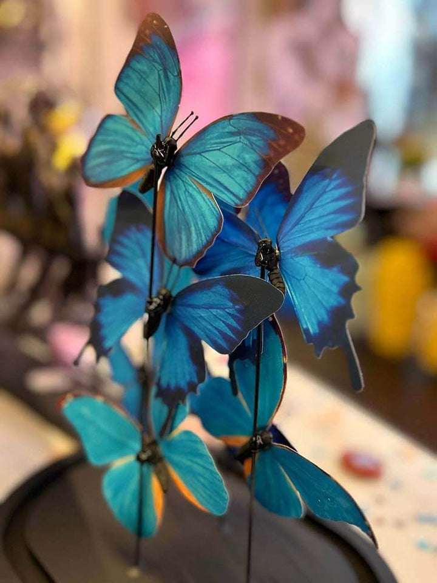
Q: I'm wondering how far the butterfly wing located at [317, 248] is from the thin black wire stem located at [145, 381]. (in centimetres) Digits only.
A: 10.6
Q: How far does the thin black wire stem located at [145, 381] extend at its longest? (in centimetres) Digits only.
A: 17.5
